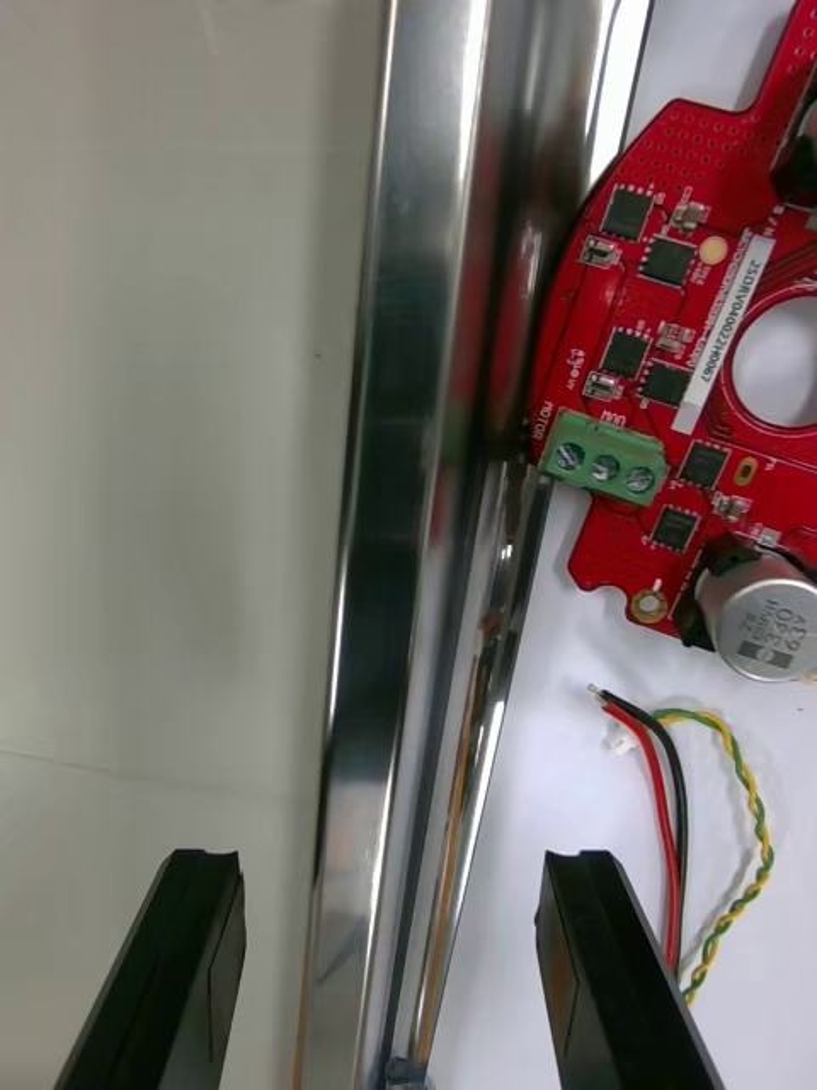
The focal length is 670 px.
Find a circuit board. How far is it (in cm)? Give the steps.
Position in the image: (647, 312)
Edges: (674, 103), (674, 634)
Size in pixels = 634 − 103 = 531 px
Real size ≈ 7.7 cm
Depth = focal length × real size ÷ size in pixels = 670 × 7.7 ÷ 531 = 9.7 cm
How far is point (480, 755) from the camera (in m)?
0.13
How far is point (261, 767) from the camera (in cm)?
13.6
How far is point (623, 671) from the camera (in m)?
0.12
